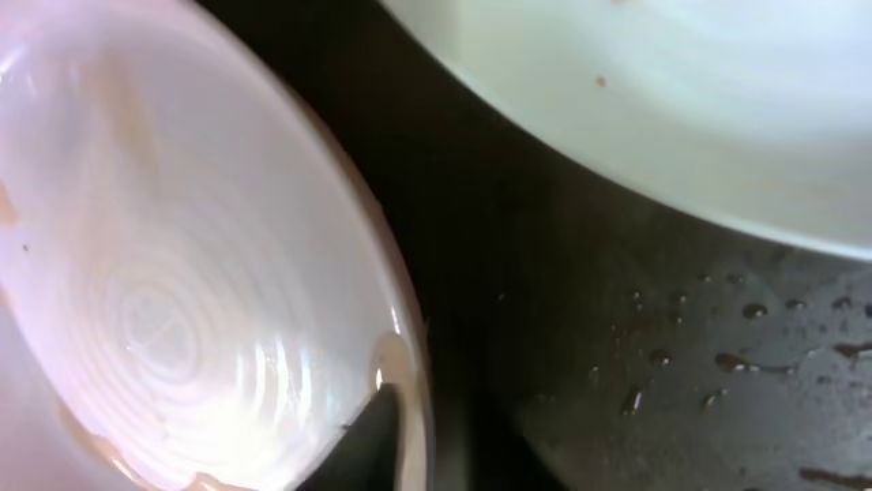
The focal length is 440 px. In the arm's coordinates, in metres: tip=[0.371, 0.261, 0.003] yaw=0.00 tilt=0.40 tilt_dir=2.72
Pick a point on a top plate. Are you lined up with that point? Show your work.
Top plate: pixel (701, 96)
Spot straight below the gripper: (439, 393)
Gap right in the picture ≈ 0.043 m
Gap up in the picture ≈ 0.063 m
Picture right, in the arm's axes = (cos(yaw), sin(yaw)) = (cos(0.00), sin(0.00)) = (1.000, 0.000)
Picture up, in the arm's axes = (-sin(yaw), cos(yaw)) = (0.000, 1.000)
Move = gap right × picture right + gap up × picture up = 0.043 × (1.000, 0.000) + 0.063 × (0.000, 1.000) = (0.043, 0.063) m
New position = tip + move = (0.371, 0.261) + (0.043, 0.063) = (0.414, 0.324) m
Length of the move = √(0.043² + 0.063²) = 0.076 m
Lined up (within 0.02 m)? 0.076 ≥ 0.02, so no
